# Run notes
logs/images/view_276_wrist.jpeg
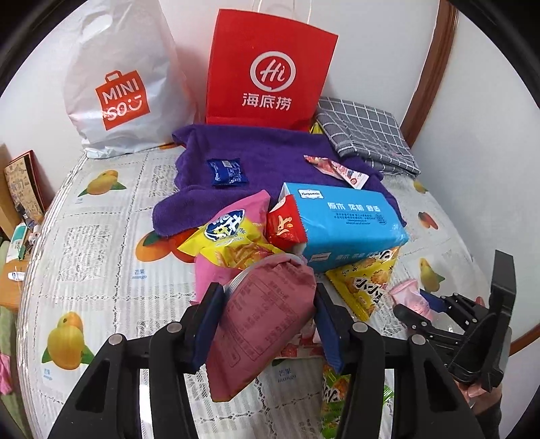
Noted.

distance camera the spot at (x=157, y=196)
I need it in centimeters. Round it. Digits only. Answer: 25
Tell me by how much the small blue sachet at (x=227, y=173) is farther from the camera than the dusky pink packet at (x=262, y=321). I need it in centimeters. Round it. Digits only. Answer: 19
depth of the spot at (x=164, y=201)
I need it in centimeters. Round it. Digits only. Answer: 21
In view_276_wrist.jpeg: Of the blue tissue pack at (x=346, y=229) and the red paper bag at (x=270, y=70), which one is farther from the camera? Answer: red paper bag
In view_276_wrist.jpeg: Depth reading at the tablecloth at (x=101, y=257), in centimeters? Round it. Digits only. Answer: 18
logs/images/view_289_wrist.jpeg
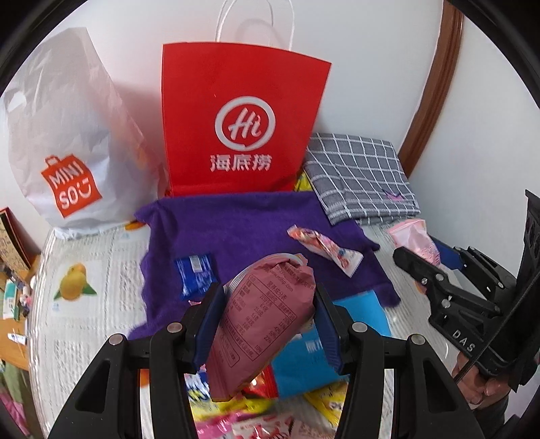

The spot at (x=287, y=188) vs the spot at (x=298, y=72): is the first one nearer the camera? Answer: no
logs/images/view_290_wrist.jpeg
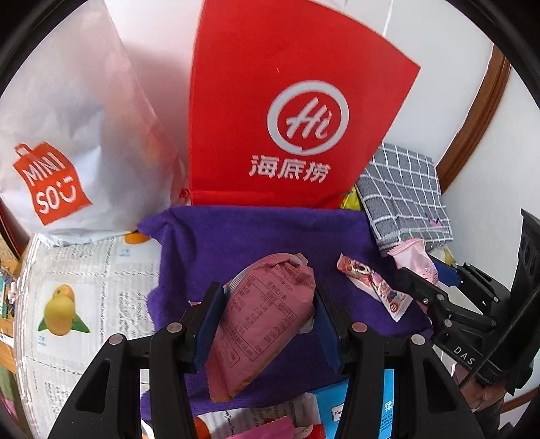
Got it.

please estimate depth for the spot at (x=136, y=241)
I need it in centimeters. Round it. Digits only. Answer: 22
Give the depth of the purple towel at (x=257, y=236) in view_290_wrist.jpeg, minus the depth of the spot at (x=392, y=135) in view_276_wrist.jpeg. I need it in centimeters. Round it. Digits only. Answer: -24
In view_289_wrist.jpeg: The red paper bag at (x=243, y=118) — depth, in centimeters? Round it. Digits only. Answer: 25
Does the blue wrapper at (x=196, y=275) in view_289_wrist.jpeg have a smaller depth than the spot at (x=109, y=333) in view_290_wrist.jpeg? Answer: no
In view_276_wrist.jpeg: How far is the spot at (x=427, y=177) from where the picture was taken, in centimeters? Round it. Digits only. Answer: 57
